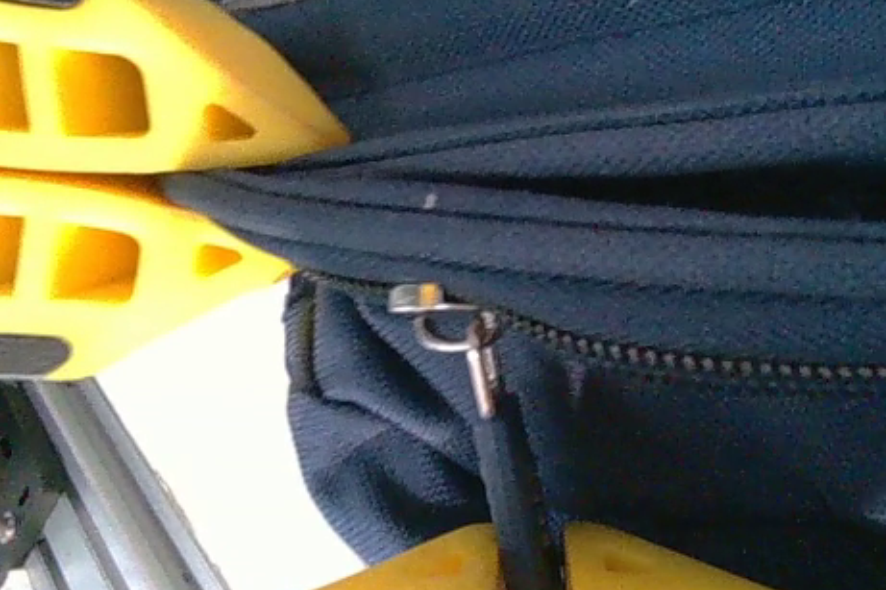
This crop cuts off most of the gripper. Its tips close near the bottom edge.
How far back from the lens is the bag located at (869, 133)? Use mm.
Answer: 69 mm.
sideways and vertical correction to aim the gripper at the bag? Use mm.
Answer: 30 mm to the right, then 54 mm up.
